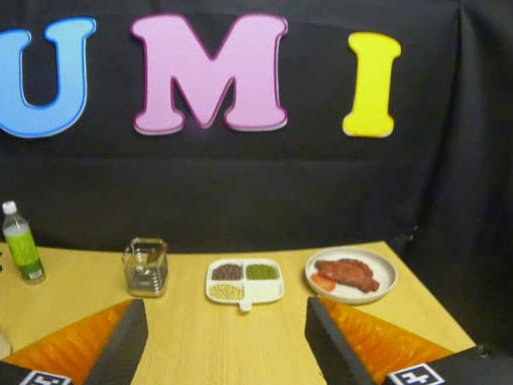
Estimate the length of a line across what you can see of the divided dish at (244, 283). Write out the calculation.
Real span ≈ 16.5 cm
Opposite edges: (204, 285), (284, 285)
Span in pixels = 284 − 204 = 80 px
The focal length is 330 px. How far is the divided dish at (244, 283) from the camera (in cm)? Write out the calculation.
Depth = focal length × real span / span in pixels = 330 × 16.5 / 80 = 68.1 cm
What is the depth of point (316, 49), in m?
0.74
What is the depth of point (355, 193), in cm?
86.5
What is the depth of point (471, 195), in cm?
80.9
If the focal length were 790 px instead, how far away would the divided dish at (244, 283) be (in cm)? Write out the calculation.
Depth = focal length × real span / span in pixels = 790 × 16.5 / 80 = 162.9 cm
